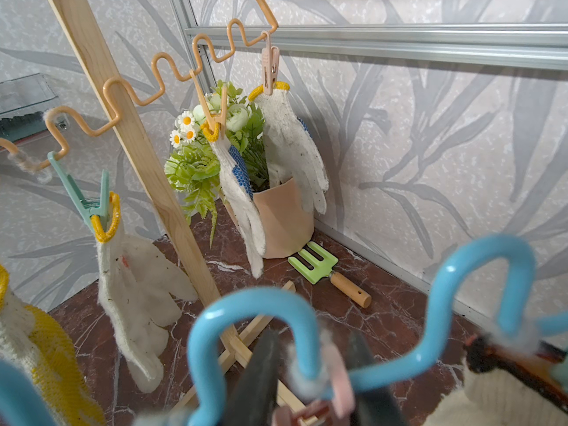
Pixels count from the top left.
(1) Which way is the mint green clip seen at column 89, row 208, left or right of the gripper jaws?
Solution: Left
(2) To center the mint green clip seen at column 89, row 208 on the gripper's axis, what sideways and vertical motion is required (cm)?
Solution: 19.4 cm to the left and 5.3 cm down
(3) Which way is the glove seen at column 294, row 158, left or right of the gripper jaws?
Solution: Left
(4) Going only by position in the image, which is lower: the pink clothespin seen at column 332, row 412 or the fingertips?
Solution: The pink clothespin seen at column 332, row 412
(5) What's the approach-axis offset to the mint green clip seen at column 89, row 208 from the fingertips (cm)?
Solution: Approx. 15.5 cm
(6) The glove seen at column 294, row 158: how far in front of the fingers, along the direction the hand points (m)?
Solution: Approx. 0.365 m
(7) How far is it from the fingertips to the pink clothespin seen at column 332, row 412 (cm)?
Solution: Approx. 2.3 cm
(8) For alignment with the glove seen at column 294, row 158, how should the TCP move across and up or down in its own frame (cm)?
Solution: 2.7 cm to the left and 10.0 cm down
